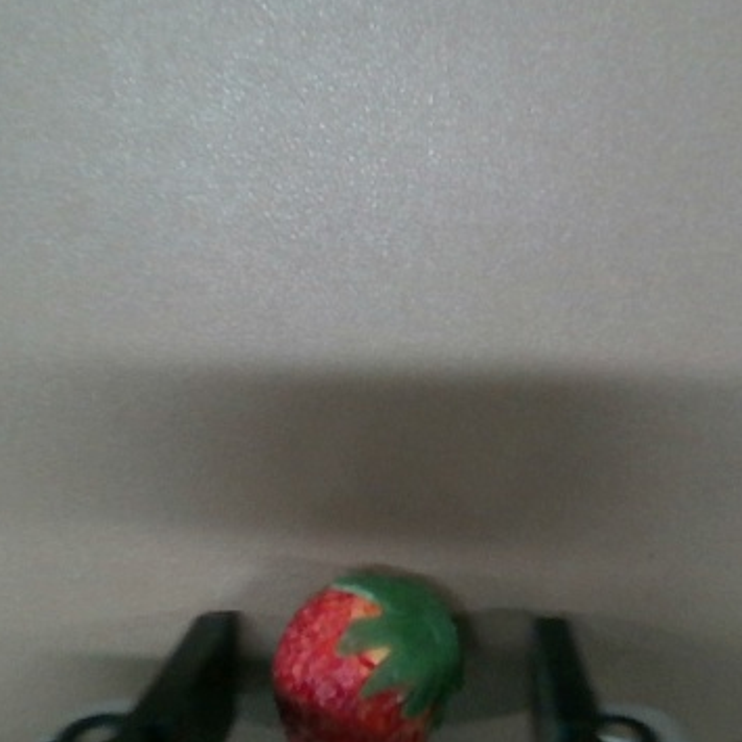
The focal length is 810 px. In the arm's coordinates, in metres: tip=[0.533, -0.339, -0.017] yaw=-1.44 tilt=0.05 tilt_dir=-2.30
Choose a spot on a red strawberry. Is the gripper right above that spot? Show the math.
Red strawberry: pixel (366, 667)
Where the gripper would land: (380, 658)
Error right in the image: about 0.000 m
Error up in the image: about 0.014 m
Image right, in the arm's axes = (cos(yaw), sin(yaw)) = (cos(-1.44), sin(-1.44)) = (0.130, -0.991)
Image up, in the arm's axes = (-sin(yaw), cos(yaw)) = (0.991, 0.130)
Move = error right * image right + error up * image up = 0.000 * (0.130, -0.991) + 0.014 * (0.991, 0.130) = (0.014, 0.002) m
New position = tip + move = (0.533, -0.339) + (0.014, 0.002) = (0.547, -0.337) m
Length of the move = sqrt(0.014^2 + 0.002^2) = 0.014 m
Lined up (within 0.02 m)? 0.014 < 0.02, so yes
